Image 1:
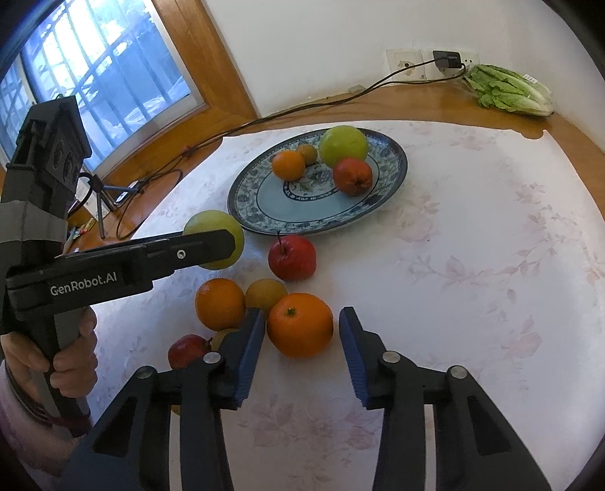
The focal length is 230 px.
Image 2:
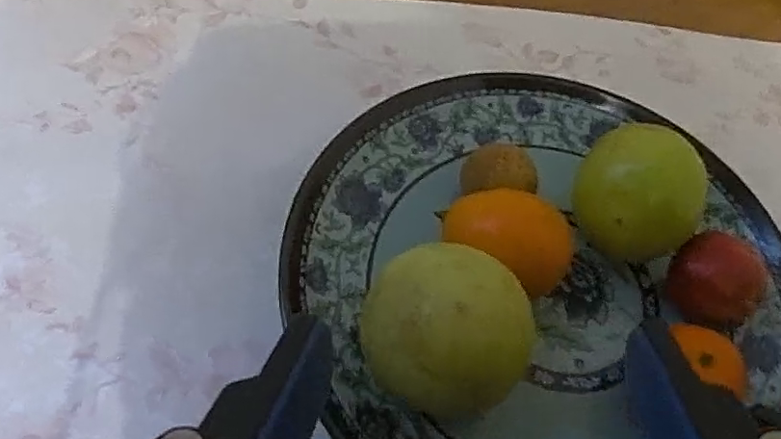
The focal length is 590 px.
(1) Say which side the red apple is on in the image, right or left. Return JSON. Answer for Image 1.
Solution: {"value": "left"}
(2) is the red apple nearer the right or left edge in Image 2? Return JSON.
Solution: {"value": "right"}
